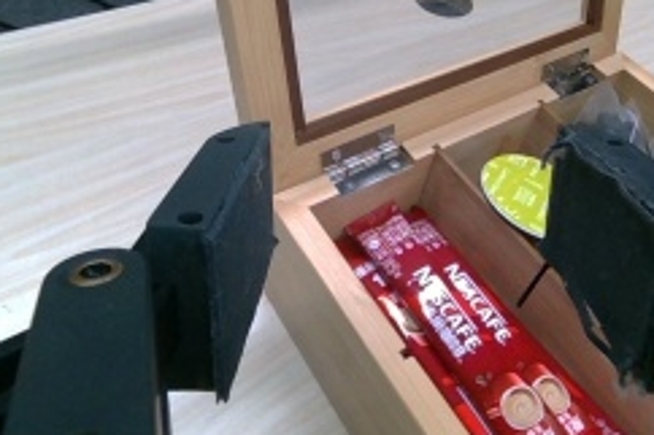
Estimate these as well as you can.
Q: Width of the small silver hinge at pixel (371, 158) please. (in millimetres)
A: 18
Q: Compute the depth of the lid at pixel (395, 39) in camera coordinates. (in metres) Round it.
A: 0.25
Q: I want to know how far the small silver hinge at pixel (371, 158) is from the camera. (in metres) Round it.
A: 0.25
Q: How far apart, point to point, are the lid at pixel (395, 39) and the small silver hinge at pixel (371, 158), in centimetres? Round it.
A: 5
